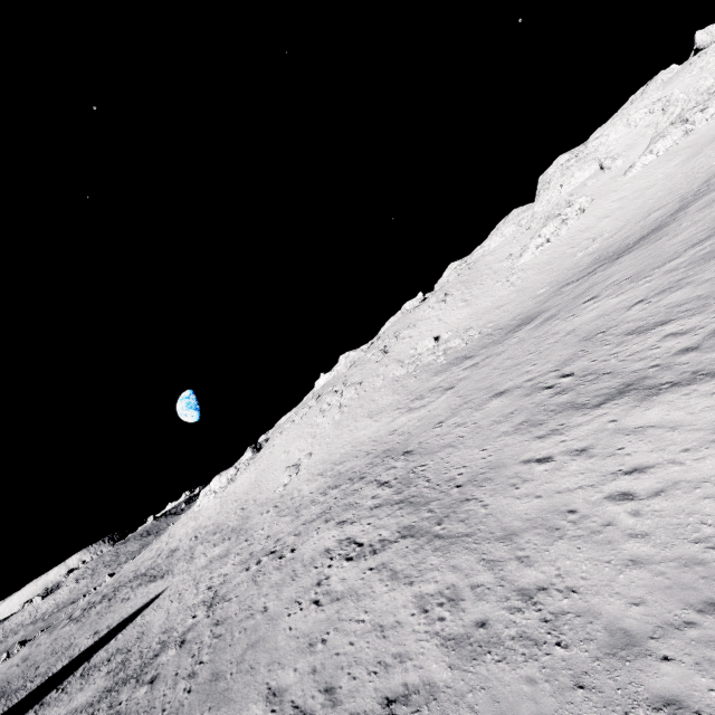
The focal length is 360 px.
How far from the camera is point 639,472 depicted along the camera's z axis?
32.7ft

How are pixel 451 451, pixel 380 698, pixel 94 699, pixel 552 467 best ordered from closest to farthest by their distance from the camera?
pixel 380 698
pixel 552 467
pixel 451 451
pixel 94 699

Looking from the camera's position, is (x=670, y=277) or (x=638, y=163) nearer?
(x=670, y=277)

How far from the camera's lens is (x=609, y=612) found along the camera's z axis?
24.1ft

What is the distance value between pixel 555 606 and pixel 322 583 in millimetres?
9772

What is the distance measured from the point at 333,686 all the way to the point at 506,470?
8931 millimetres

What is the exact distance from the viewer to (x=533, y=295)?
125 feet

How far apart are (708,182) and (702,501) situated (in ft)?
118

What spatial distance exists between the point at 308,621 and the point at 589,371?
15.7 metres

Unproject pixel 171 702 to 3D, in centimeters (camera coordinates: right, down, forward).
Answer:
(-722, 1338, 1388)

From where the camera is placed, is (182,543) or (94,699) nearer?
(94,699)

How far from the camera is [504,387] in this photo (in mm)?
21141

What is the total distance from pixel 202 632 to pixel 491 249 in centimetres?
6376

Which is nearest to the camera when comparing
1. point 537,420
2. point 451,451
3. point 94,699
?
point 537,420

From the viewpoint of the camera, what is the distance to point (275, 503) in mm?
34688

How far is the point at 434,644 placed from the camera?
9.15m

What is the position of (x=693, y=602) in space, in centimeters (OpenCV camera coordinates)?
(621, 454, 662)

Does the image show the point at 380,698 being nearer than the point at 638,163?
Yes

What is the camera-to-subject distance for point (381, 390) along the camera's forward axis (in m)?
41.1

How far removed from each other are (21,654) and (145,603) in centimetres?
2575

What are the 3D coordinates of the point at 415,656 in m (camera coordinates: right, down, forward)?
(1.47, 7.63, 9.13)

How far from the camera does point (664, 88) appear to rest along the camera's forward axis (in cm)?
5250

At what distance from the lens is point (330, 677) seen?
33.1 ft
